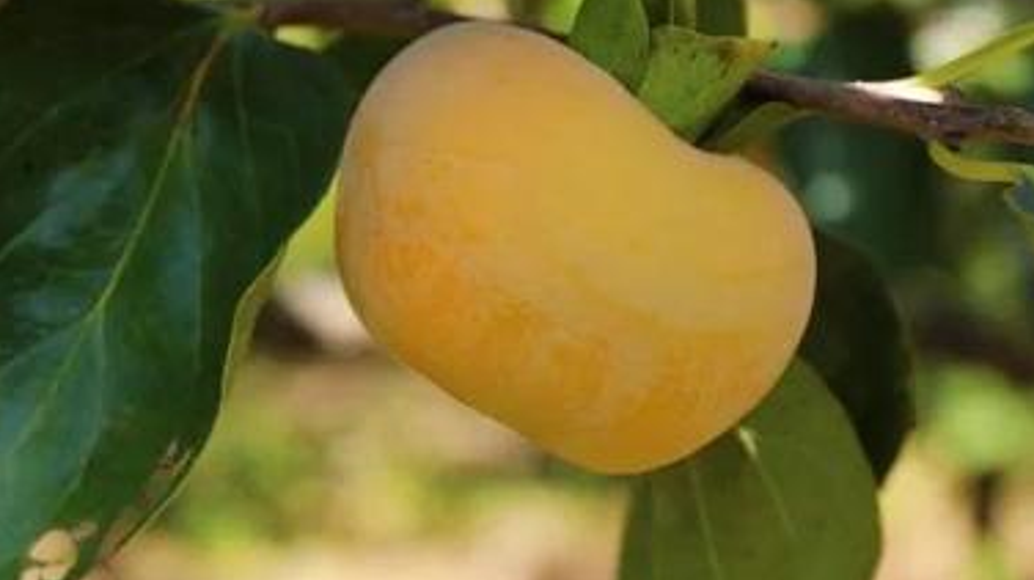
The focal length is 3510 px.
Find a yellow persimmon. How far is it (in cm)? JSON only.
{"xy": [567, 248], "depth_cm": 45.8}
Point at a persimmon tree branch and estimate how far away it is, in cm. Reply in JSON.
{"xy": [292, 15], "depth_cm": 54.2}
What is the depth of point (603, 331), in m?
0.458
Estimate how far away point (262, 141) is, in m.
0.520
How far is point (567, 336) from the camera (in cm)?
45.8
